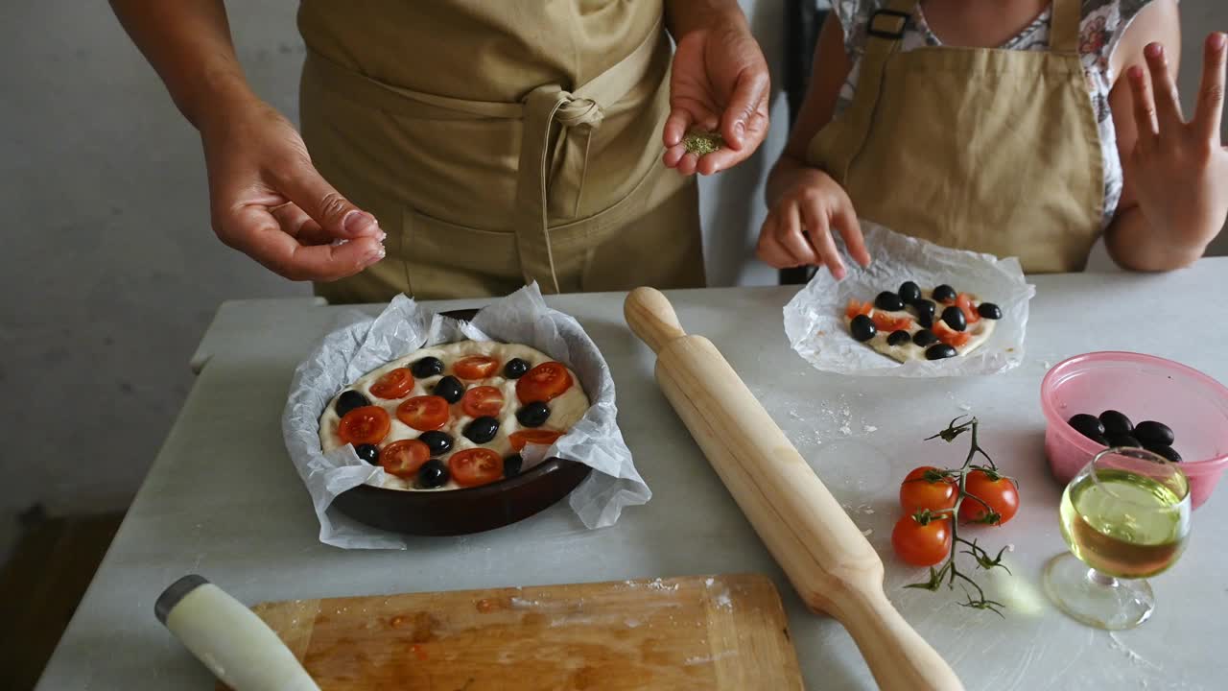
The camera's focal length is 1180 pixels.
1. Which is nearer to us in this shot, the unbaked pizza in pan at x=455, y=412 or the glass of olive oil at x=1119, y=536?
glass of olive oil
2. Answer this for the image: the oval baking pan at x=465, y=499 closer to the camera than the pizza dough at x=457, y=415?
yep
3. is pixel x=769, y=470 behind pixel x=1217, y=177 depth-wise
nope
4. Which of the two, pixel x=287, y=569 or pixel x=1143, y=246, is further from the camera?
pixel x=1143, y=246
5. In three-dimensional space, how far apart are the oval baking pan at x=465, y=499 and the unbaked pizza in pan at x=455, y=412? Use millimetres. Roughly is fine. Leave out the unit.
142
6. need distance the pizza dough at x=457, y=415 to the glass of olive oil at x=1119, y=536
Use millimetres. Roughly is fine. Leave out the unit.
504
